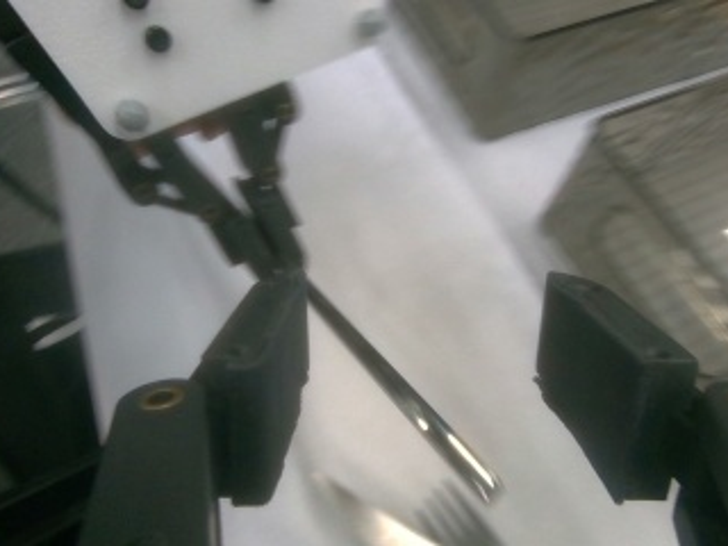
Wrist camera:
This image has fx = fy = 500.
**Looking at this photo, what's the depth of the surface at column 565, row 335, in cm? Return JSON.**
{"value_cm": 8.8}

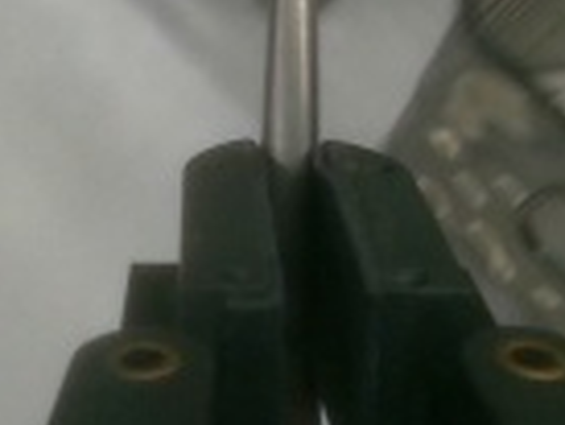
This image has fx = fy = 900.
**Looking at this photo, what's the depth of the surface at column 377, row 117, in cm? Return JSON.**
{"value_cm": 22.7}

